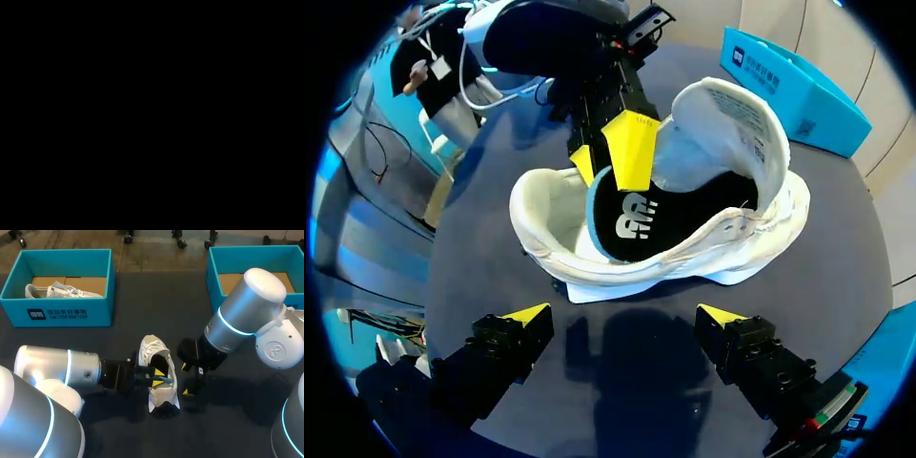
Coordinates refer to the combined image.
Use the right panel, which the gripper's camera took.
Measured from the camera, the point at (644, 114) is 3.6 inches away.
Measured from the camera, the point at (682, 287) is 7.2 inches away.
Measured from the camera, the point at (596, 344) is 6.6 inches away.
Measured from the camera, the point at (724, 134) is 3.5 inches away.
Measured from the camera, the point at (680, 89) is 12.4 inches away.
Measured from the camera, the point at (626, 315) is 7.0 inches away.
